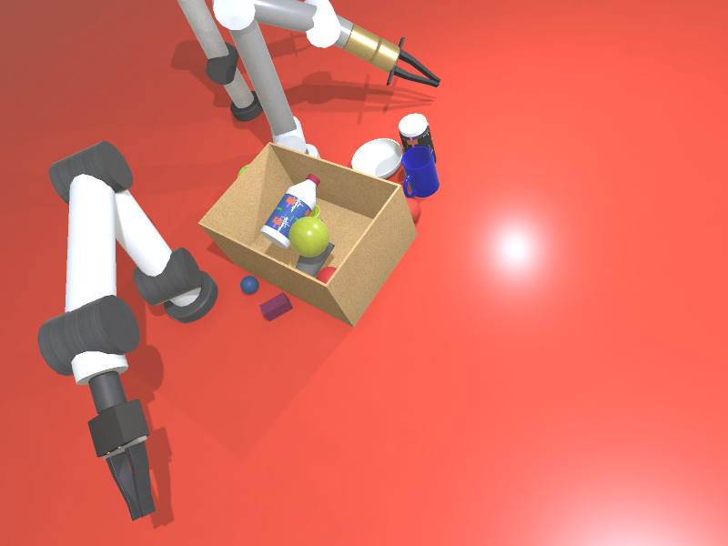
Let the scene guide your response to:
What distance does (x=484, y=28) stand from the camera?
4.822ft

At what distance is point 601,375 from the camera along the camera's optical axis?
2.859ft

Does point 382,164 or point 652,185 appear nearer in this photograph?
point 652,185

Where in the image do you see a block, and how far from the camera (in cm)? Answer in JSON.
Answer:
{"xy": [276, 307], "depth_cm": 110.6}

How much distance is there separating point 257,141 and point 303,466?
3.121ft

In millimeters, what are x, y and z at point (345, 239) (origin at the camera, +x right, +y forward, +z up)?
(-44, 1191, 78)

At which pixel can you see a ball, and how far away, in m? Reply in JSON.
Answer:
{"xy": [249, 285], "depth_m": 1.155}

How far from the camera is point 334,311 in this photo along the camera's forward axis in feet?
3.434

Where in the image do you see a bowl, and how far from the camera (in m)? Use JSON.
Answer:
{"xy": [378, 157], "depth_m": 1.304}

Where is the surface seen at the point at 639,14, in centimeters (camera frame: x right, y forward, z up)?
(72.0, 131.9, 67.7)

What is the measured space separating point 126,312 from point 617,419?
833 mm

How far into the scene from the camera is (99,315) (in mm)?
773

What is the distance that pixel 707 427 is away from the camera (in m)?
0.787

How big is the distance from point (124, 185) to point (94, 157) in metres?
0.071

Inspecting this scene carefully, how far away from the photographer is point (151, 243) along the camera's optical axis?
1064 mm

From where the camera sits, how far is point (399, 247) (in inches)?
43.07

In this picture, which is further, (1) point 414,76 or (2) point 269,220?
(1) point 414,76

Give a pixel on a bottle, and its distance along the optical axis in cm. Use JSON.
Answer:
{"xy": [290, 211], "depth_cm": 106.0}

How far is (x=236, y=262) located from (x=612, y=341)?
2.736 ft

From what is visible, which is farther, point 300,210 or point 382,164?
point 382,164

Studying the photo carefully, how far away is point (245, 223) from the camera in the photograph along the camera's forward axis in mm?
1224
